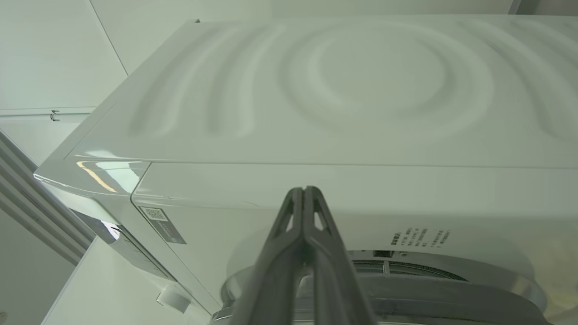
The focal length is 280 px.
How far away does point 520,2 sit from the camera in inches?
22.69

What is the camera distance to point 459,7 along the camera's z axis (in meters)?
0.60

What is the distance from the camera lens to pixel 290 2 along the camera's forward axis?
639 millimetres

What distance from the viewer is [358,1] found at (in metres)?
0.62

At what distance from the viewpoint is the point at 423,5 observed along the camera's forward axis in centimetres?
61.1
